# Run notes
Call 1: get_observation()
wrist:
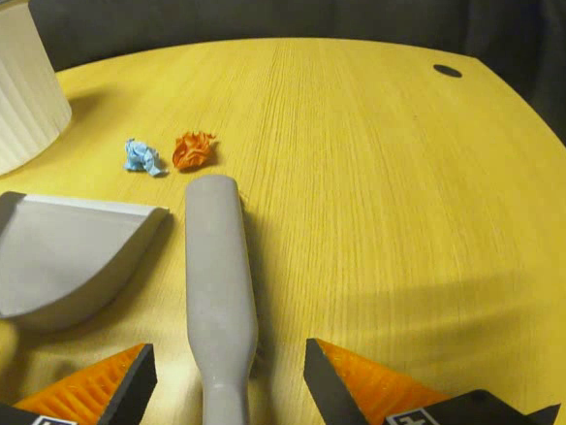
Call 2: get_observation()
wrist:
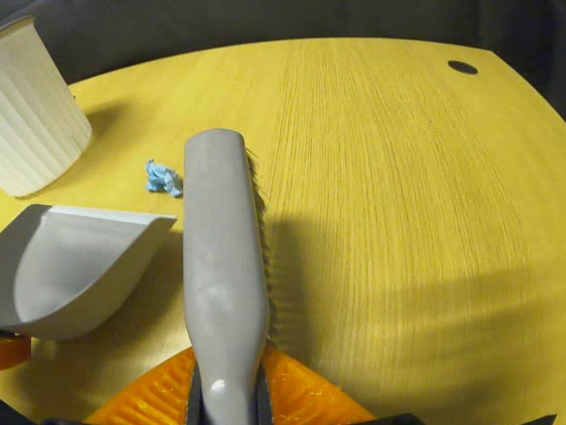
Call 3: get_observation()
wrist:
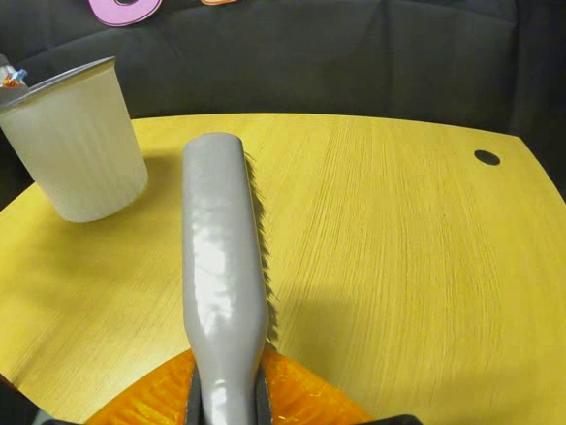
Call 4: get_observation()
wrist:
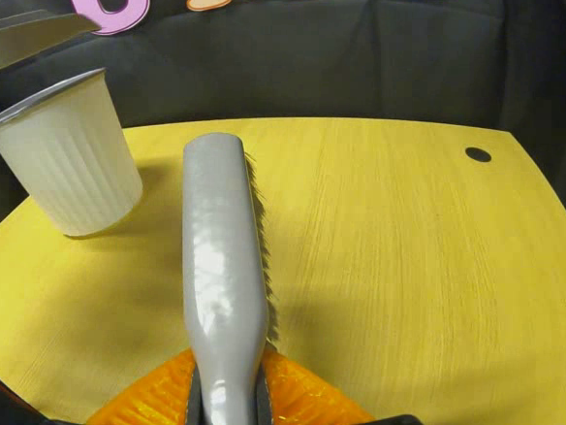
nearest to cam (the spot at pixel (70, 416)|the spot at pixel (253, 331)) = The spot at pixel (253, 331).
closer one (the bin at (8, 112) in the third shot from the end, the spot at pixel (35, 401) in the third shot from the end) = The spot at pixel (35, 401) in the third shot from the end.
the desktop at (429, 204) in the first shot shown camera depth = 233 mm.
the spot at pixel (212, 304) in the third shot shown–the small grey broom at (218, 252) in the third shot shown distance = 24 mm.
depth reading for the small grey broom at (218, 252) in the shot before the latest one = 126 mm.
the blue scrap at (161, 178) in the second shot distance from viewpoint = 268 mm.
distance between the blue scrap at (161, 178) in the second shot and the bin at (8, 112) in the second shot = 214 mm.
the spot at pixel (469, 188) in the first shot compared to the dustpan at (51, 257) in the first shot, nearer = The dustpan at (51, 257) in the first shot.
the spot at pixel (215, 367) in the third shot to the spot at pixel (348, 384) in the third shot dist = 144 mm.
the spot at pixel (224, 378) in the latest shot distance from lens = 96 mm.
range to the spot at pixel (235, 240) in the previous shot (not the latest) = 131 mm.
